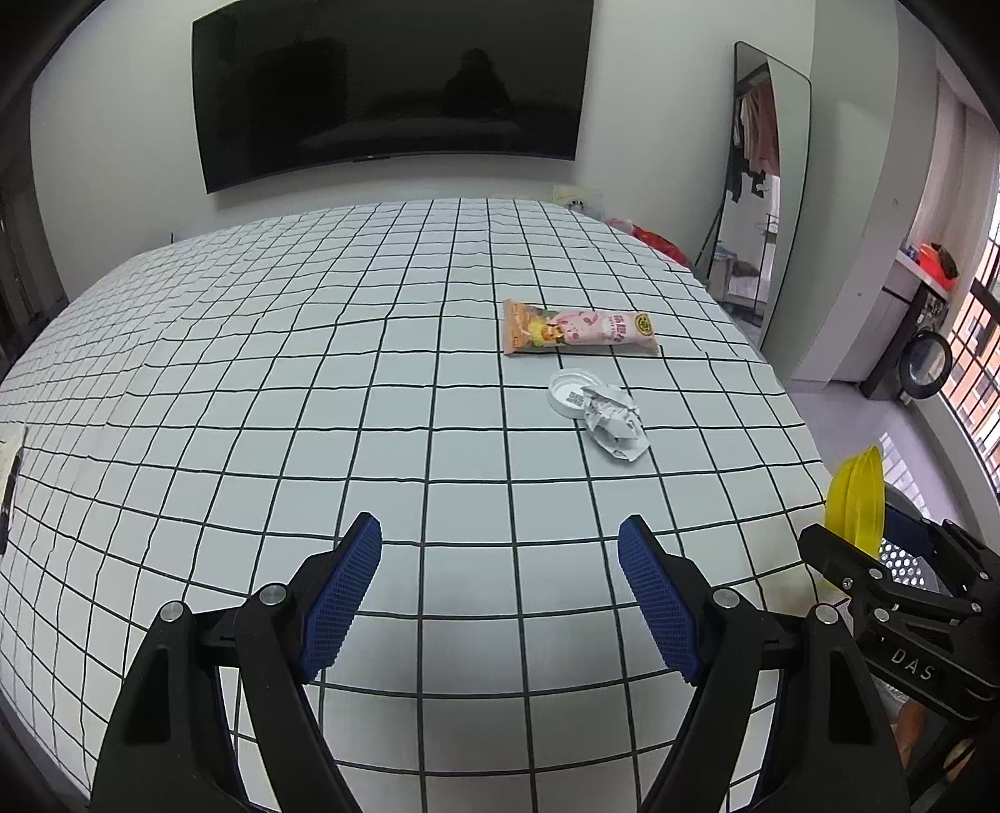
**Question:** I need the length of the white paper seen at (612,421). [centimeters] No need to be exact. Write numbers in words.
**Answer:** five centimetres

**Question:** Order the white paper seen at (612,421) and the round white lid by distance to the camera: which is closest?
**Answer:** the white paper

